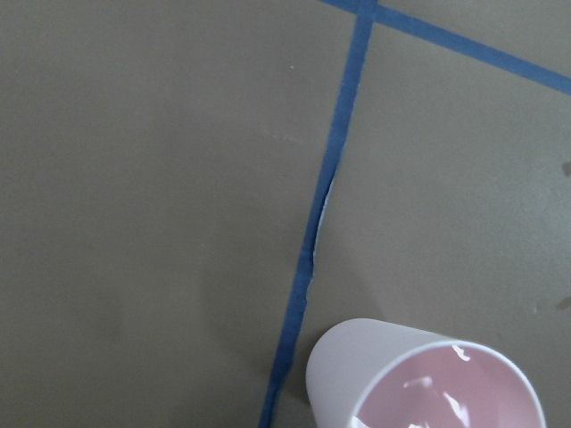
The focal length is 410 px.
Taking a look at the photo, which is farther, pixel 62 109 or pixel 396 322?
pixel 396 322

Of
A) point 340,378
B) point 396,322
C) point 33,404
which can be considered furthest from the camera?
point 396,322

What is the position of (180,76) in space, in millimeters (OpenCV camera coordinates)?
(-53, -70, 207)

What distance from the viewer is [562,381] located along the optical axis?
24.8 centimetres

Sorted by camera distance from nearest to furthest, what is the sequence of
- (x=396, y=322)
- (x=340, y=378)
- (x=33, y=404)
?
(x=340, y=378) < (x=33, y=404) < (x=396, y=322)

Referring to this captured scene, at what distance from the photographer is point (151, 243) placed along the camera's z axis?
0.20 m

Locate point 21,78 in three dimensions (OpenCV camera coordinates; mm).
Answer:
(-123, -64, 193)

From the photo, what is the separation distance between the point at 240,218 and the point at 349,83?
94mm

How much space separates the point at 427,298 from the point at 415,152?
0.269ft

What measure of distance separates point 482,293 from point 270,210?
5.18 inches

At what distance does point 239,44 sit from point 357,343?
0.518ft

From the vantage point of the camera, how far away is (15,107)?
0.19 meters

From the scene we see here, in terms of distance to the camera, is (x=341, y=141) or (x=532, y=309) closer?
(x=341, y=141)

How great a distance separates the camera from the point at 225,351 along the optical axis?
0.21 metres

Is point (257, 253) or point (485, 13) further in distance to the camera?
point (485, 13)

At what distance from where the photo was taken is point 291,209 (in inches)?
8.56

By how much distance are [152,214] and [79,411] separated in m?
0.10

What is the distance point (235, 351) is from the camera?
211mm

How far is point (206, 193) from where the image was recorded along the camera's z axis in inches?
8.23

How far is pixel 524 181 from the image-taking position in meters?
0.24

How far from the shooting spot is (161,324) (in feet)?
0.67

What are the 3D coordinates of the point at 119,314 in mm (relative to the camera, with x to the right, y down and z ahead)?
(-81, 47, 201)

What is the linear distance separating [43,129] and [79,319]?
0.09 metres
